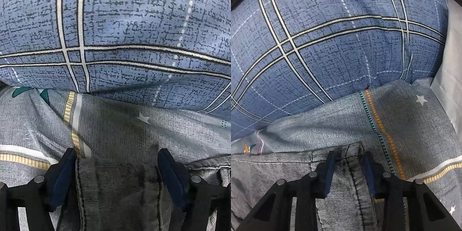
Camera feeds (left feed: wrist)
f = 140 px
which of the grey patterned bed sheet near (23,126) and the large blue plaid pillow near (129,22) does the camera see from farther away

the grey patterned bed sheet

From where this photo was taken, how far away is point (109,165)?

roughly 10.4 centimetres

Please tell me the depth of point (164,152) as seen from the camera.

roughly 9.8 centimetres

